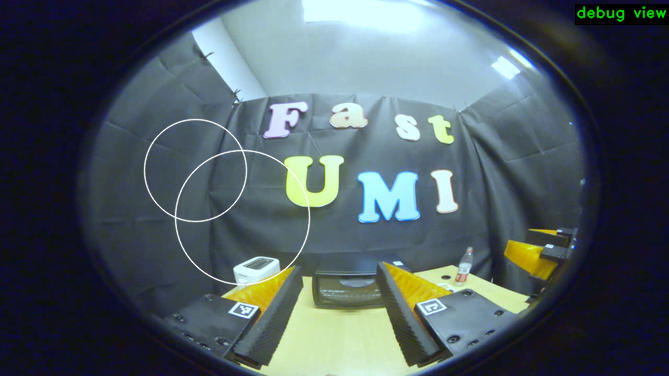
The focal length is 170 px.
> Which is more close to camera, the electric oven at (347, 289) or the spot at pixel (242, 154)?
The electric oven at (347, 289) is closer to the camera.
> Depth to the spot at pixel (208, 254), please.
74.2 cm.
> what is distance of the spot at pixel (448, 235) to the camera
87.2 cm from the camera.
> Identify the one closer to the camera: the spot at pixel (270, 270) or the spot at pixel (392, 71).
The spot at pixel (270, 270) is closer to the camera.
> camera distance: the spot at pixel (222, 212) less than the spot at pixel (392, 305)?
No
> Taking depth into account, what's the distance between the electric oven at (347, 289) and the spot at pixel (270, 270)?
That's roughly 33.7 cm.
